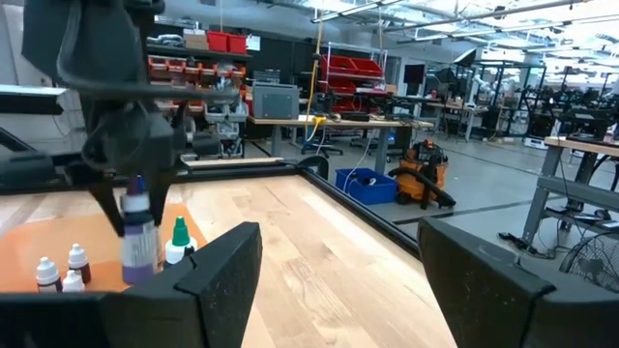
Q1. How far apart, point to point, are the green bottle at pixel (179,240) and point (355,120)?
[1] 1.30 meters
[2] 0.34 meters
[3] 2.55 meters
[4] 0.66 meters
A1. 3

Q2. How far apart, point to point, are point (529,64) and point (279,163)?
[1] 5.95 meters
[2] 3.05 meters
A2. 1

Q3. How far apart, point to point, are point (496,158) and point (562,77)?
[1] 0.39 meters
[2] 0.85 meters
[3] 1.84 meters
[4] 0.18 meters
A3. 3

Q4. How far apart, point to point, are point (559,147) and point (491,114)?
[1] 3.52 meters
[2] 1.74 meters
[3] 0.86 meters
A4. 1

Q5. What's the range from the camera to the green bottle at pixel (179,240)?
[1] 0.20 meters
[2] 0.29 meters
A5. 2

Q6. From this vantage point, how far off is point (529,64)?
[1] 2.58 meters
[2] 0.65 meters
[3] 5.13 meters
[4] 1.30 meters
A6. 3

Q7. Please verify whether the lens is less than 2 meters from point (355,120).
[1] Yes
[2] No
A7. 2

